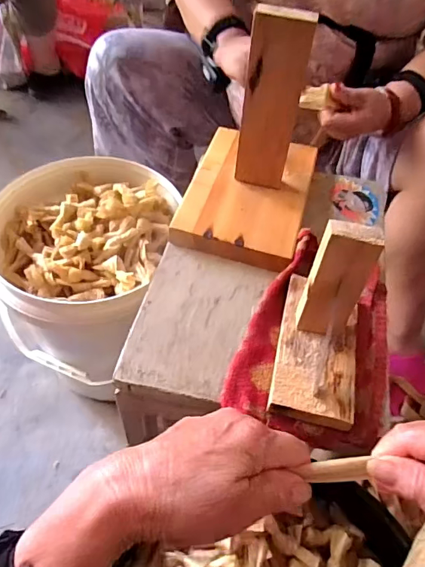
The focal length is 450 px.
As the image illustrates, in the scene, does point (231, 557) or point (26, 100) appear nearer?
point (231, 557)

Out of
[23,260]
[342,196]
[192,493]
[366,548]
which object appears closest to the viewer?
[192,493]

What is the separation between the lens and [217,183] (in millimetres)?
539

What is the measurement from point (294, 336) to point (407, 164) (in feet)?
1.381

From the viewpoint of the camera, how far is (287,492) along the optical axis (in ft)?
0.843

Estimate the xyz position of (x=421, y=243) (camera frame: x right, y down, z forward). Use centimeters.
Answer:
(34.4, -6.7, 73.0)

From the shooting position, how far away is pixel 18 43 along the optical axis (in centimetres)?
136.5

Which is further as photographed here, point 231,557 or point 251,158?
point 251,158

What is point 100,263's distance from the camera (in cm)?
66.0

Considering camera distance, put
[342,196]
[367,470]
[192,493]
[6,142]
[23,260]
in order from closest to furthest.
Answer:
[192,493], [367,470], [342,196], [23,260], [6,142]

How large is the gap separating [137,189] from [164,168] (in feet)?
0.828

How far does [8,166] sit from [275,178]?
104.1 centimetres

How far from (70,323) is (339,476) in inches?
17.54

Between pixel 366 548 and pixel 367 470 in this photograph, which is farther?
pixel 366 548

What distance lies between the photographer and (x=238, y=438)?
0.253m

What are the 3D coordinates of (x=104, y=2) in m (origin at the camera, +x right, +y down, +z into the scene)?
(-0.342, -0.889, 1.410)

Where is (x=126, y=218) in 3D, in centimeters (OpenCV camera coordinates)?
(-12.9, -9.9, 67.4)

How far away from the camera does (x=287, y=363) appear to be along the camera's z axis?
401 millimetres

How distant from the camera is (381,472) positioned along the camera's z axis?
0.862ft

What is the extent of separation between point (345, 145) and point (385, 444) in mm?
640

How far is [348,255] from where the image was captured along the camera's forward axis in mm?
349

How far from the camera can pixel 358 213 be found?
22.20 inches

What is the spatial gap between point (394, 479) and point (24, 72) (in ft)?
5.129
